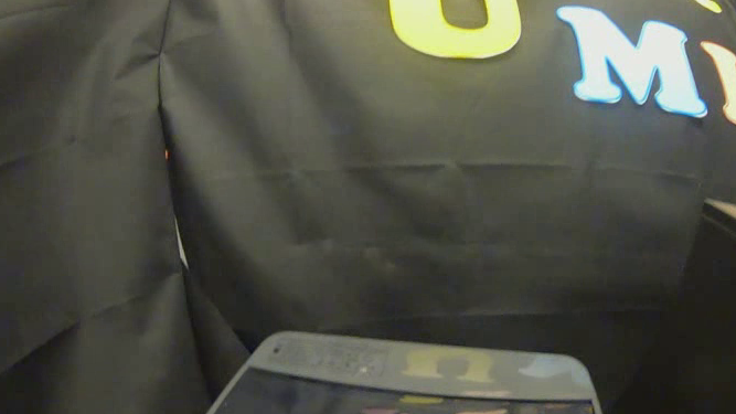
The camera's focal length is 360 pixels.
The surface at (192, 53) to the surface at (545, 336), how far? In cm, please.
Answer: I get 107.0 centimeters.
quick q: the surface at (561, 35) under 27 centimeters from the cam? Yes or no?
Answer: No
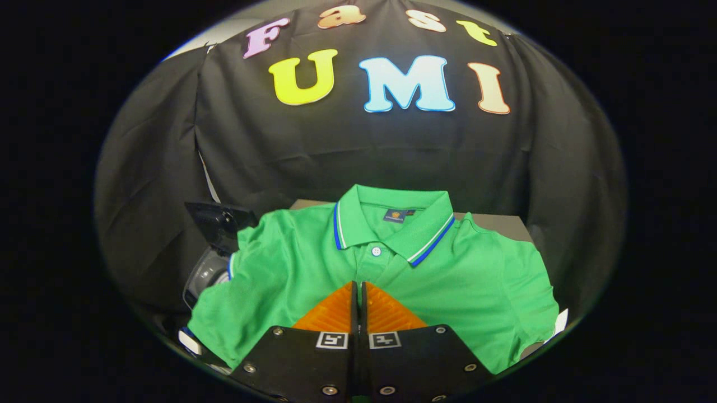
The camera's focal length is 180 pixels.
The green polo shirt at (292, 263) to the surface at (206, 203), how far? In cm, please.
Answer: I get 37.6 centimeters.
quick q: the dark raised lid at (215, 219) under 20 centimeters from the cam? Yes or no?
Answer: No
